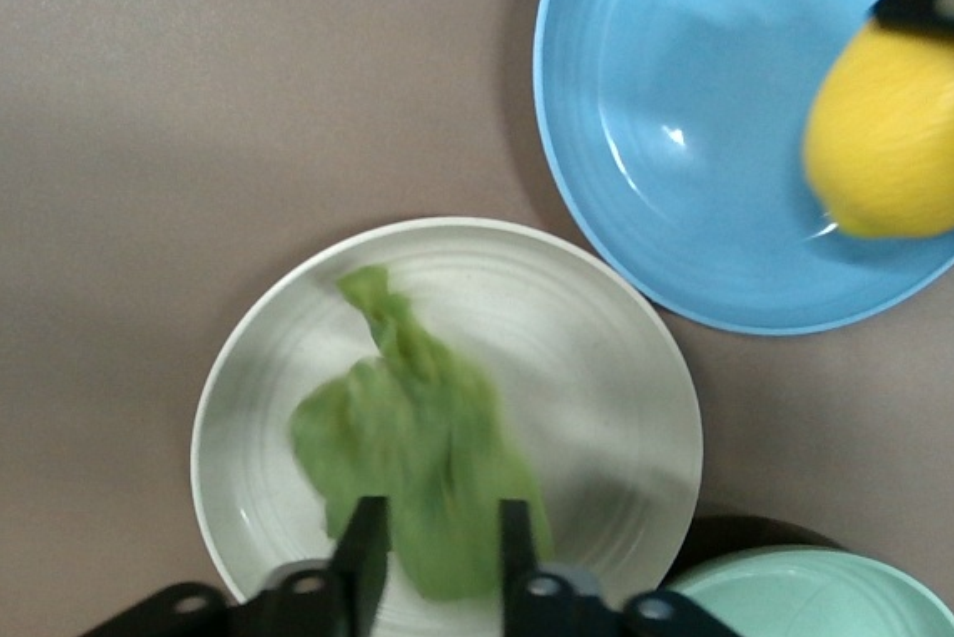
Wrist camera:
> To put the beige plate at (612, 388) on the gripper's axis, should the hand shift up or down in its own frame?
up
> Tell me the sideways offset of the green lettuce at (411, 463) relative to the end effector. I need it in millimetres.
left: 16 millimetres
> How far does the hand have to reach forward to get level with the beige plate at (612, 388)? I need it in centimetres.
10.0 centimetres
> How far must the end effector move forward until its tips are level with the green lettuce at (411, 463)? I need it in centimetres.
7.2 centimetres
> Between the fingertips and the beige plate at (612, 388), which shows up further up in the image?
the beige plate at (612, 388)
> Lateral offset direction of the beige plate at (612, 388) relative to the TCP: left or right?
right
